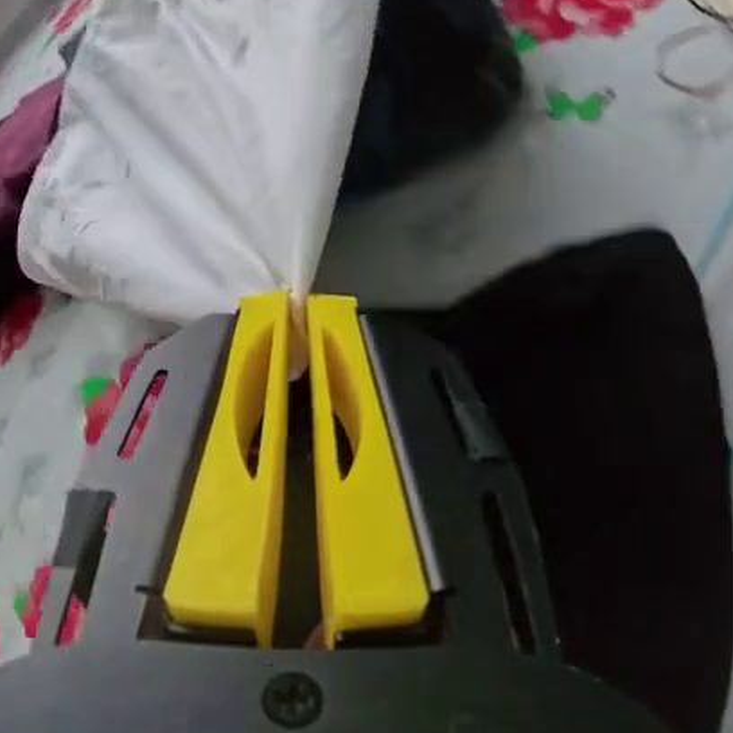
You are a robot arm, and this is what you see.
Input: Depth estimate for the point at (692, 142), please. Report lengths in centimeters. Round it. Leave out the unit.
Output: 32
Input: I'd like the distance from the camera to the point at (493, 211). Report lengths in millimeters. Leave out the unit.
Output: 368
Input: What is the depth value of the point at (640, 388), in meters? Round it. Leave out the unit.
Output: 0.26
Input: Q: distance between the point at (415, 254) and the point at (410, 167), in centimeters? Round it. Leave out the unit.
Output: 8
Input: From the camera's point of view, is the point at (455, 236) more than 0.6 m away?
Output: No.
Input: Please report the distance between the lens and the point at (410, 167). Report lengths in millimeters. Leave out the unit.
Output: 403
